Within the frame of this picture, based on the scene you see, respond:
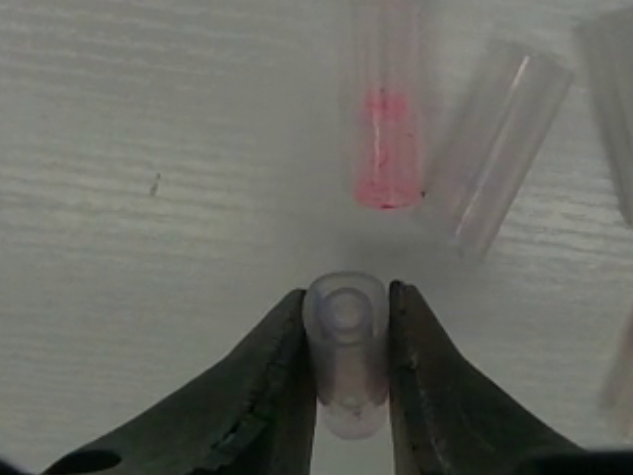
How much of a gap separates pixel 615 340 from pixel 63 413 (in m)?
0.124

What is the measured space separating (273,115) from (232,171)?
1.5cm

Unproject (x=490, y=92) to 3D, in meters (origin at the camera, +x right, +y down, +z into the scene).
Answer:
(0.034, -0.028, 0.157)

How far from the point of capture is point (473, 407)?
3.51 inches

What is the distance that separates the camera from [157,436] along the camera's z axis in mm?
84

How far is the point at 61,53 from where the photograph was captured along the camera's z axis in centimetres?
16.1

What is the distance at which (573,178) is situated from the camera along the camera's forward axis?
0.162 m

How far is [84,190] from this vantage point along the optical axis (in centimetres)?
17.2

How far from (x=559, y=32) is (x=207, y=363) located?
0.102 metres

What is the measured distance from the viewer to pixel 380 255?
0.171 m

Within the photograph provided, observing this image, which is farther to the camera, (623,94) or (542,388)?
(542,388)

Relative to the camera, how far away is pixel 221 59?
15.9 cm

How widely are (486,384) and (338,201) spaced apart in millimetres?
77

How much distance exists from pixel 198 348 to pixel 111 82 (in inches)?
2.36

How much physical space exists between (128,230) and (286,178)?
3.5cm

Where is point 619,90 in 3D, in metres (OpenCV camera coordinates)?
(0.059, -0.028, 0.154)

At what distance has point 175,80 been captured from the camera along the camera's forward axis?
0.161 m

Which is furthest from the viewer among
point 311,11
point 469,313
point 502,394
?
point 469,313

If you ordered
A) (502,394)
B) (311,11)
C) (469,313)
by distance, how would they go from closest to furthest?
(502,394), (311,11), (469,313)

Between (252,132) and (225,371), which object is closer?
(225,371)

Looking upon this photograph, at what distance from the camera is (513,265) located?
0.170 metres

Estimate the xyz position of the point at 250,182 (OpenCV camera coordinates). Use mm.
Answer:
(-13, -11, 168)
